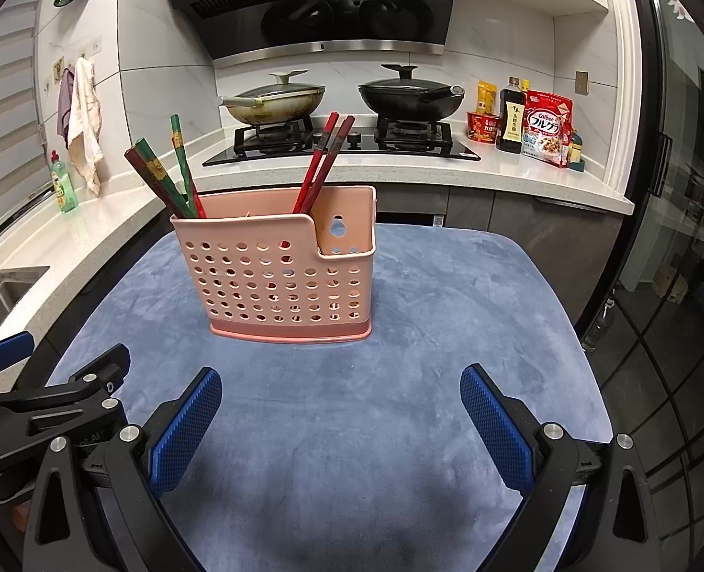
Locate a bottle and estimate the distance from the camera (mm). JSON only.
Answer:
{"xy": [510, 119], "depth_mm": 755}

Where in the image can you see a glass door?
(675,253)

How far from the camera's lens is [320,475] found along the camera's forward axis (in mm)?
200

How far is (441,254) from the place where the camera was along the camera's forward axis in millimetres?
442

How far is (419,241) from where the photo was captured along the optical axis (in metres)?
0.471

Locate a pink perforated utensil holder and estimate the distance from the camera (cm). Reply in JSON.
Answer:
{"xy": [278, 273], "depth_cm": 25.6}

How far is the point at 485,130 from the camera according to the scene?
0.883 meters

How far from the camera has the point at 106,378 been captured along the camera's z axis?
0.099m

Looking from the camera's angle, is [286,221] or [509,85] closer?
[286,221]

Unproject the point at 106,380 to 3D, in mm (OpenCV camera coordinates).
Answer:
(-113, 44, 97)

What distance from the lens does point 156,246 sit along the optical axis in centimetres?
48.3

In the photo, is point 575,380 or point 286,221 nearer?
point 286,221

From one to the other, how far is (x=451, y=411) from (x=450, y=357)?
6.3 cm

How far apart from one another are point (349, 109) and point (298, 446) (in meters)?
1.167

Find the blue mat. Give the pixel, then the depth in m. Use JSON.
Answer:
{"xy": [436, 330], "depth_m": 0.321}

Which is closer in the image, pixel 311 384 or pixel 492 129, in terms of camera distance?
pixel 311 384

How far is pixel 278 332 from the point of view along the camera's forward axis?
0.998 feet

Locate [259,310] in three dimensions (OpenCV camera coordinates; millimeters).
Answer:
(-92, 24, 286)

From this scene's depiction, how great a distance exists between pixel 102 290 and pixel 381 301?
0.504 meters

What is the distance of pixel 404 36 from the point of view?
76.6 centimetres

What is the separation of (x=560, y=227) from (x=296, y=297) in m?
0.774
